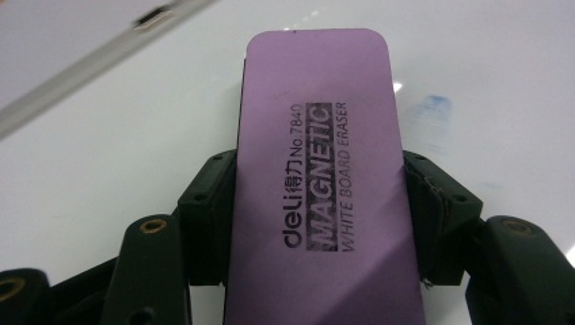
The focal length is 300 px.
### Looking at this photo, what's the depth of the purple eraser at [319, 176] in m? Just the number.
0.080

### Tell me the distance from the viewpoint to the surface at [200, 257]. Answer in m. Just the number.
0.070

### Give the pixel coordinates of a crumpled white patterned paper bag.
not visible

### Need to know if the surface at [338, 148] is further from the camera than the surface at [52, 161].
no

